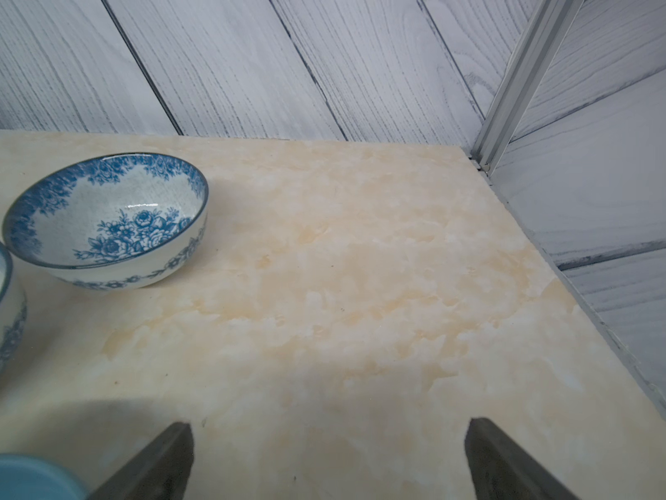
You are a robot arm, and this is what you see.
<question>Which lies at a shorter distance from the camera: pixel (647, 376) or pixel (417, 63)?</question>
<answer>pixel (647, 376)</answer>
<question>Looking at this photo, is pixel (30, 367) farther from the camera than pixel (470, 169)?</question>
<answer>no</answer>
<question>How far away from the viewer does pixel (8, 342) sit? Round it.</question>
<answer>13cm</answer>
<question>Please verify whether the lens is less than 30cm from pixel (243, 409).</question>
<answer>yes</answer>
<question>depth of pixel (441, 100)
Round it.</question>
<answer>39cm</answer>
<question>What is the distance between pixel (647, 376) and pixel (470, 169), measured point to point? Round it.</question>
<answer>24cm</answer>
